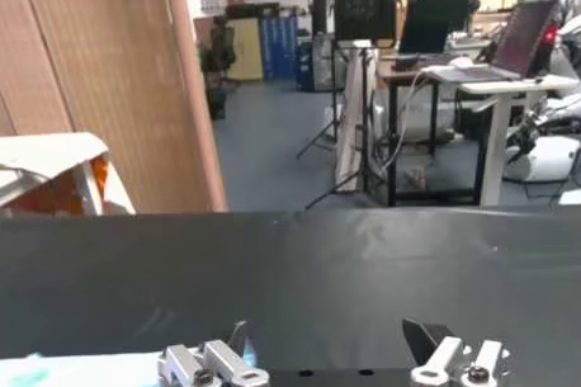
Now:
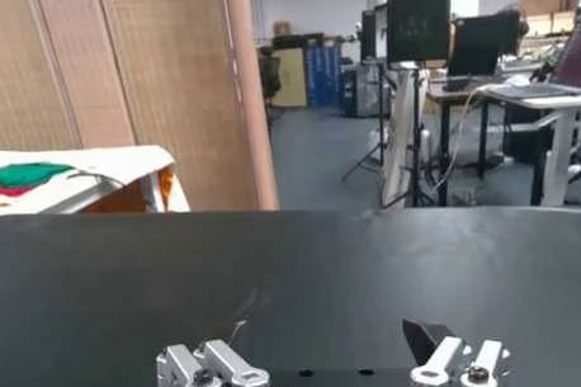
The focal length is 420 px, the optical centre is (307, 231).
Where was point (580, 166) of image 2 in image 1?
[518, 148]
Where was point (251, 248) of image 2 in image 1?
[161, 258]
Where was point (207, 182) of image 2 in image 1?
[151, 165]
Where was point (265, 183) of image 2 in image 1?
[210, 168]
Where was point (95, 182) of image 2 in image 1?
[16, 176]
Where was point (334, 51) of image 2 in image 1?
[290, 22]
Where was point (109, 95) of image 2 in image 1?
[39, 74]
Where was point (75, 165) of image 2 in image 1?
out of view
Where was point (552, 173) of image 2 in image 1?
[490, 155]
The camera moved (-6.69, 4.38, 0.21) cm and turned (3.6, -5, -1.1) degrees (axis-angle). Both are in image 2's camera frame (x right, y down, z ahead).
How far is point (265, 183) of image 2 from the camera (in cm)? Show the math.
In image 1: (210, 168)
Lens distortion: small
With the camera's turn undone = (210, 168) rotated by (-3.6, 5, 1.1) degrees = (249, 194)
Parallax in x = 249 - 265 = -16 px
Pixels from centre = 249 - 307 = -58 px
Depth = (focal length × move right - pixels from centre × move ahead) / parallax = (420 × (-6.69) - (-58) × 0.21) / (-16) = (-2809.8 - (-12.18)) / (-16) = -2797.62 / (-16) = 174.9 cm
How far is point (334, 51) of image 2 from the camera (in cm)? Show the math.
In image 1: (290, 22)
Lens distortion: small
With the camera's turn undone = (290, 22) rotated by (-3.6, 5, 1.1) degrees = (330, 54)
Parallax in x = 330 - 334 = -4 px, too small to triangulate
Depth ≈ 578.9 cm
